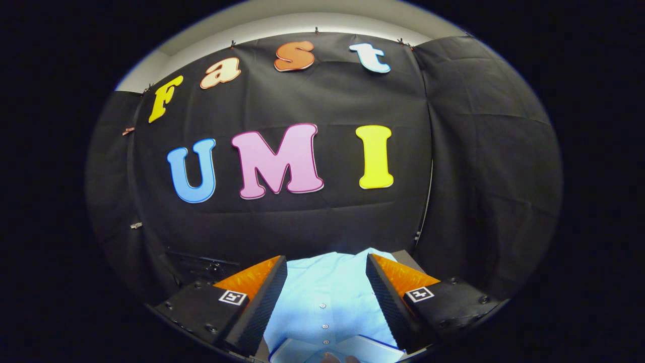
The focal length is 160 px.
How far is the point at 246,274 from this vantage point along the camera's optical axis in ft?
0.325

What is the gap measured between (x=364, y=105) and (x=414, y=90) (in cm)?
32.9

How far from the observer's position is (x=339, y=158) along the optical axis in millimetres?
621

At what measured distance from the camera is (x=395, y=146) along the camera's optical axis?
25.05 inches

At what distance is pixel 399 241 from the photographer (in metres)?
0.724

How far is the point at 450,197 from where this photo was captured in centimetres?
58.3

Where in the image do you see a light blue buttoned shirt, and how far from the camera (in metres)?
(328,295), 0.203 metres

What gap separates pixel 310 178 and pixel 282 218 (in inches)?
8.44

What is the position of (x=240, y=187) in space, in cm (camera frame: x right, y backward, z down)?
(-34.5, -59.4, -0.3)

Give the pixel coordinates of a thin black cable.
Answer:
(427, 201)

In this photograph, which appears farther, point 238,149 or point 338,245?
point 338,245

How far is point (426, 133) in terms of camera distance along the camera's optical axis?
64.1cm

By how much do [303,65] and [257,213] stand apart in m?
0.764

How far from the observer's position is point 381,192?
664 mm

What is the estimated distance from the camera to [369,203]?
666 millimetres

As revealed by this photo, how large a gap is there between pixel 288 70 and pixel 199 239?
99.5cm

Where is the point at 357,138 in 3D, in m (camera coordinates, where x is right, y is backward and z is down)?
(0.118, -0.614, -0.223)

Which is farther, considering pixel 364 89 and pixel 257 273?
pixel 364 89

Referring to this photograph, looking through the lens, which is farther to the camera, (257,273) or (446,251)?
(446,251)
